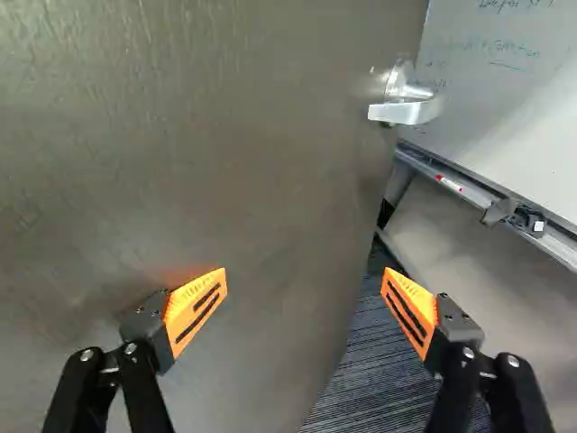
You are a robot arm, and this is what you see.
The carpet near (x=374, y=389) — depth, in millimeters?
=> Around 850 mm.
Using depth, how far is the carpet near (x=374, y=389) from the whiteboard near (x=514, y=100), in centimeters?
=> I'd say 109.1 cm.
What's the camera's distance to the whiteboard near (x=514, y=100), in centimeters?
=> It's about 59.7 cm away.
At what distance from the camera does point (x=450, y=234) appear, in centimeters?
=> Estimated at 105.0 cm.
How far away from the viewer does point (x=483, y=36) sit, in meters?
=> 0.649 m from the camera.
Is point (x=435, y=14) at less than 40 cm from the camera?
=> no
